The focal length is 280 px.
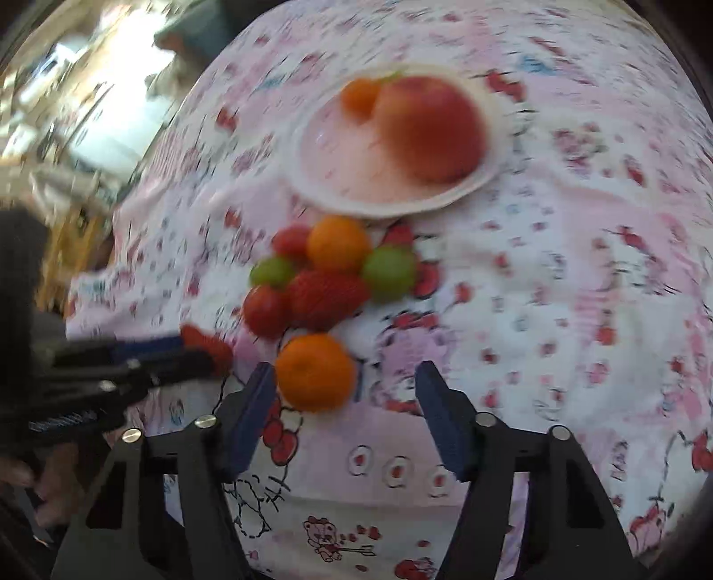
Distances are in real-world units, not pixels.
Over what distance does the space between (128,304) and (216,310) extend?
0.14m

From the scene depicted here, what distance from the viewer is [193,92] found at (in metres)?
0.32

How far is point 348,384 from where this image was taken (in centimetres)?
13.7

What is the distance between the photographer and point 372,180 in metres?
0.21

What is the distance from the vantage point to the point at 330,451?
142 mm

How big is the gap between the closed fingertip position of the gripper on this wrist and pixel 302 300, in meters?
0.05

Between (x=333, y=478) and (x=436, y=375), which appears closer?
(x=436, y=375)

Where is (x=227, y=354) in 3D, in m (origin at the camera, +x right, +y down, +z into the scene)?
(-0.073, 0.035, 0.157)

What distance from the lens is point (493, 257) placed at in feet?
0.49

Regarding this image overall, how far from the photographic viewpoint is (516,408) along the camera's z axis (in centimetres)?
11.6

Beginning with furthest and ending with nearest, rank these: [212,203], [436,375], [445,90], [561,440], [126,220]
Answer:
[126,220] > [212,203] > [445,90] > [436,375] > [561,440]

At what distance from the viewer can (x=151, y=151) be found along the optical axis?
5.823 ft

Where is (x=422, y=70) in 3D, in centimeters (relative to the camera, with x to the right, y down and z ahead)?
(7.8, -23.0, 20.1)

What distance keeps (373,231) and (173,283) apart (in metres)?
0.21

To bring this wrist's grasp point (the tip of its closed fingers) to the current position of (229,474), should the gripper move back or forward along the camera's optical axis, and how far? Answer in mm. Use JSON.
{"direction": "back", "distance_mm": 69}

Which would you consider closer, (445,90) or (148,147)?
(445,90)

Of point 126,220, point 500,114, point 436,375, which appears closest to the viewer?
point 436,375

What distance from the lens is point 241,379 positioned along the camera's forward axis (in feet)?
0.58

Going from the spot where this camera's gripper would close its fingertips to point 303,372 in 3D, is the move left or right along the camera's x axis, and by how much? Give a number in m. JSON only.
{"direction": "left", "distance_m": 0.022}

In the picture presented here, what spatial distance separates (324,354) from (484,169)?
0.16 meters

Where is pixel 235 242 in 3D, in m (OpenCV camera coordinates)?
(-0.099, -0.048, 0.231)

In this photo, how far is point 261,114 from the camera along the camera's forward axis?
265 mm

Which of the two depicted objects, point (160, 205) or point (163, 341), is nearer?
point (163, 341)

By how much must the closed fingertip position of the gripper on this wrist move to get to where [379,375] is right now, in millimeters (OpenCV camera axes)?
(18, 8, 22)

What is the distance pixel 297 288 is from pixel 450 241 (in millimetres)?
101

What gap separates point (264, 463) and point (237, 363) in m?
0.07
